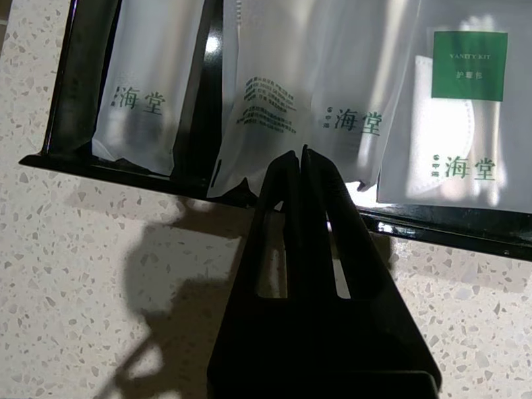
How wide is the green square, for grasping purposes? roughly 2.8 cm
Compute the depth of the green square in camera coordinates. roughly 17.2 cm
